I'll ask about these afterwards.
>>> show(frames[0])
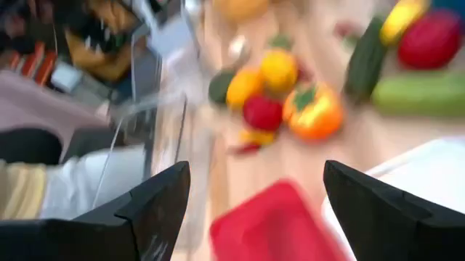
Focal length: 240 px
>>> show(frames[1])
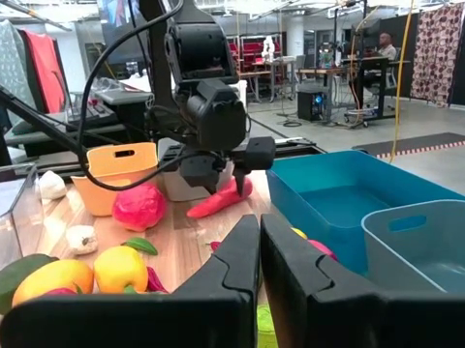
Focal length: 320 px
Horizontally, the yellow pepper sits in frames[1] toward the left.
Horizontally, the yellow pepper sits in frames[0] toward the right.
